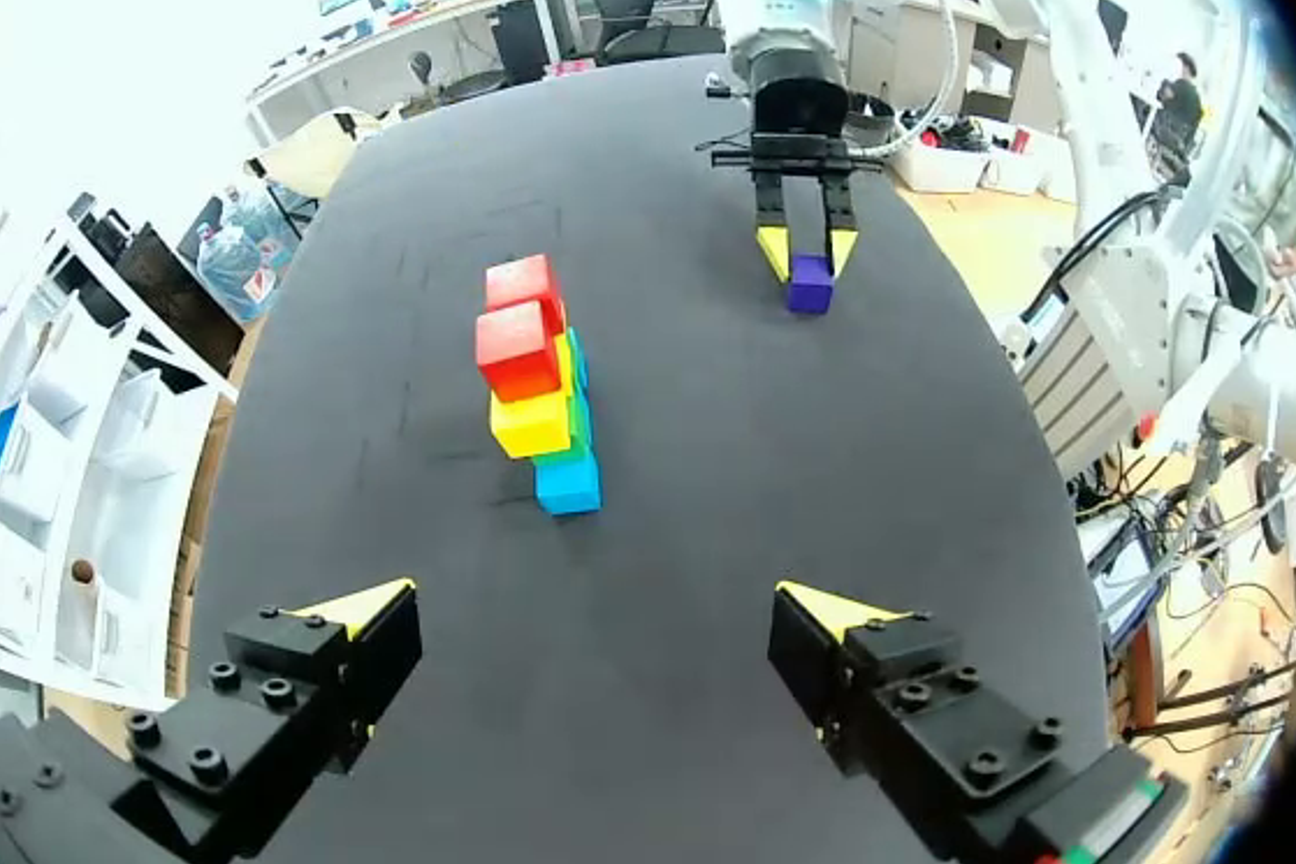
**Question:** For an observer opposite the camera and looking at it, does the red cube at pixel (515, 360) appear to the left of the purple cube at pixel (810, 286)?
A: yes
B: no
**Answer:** B: no

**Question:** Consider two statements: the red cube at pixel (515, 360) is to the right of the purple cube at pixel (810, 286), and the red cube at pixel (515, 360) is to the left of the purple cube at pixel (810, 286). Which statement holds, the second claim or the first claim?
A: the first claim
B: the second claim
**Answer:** B: the second claim

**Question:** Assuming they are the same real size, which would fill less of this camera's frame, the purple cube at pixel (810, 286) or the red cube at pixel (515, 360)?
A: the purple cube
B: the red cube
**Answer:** A: the purple cube

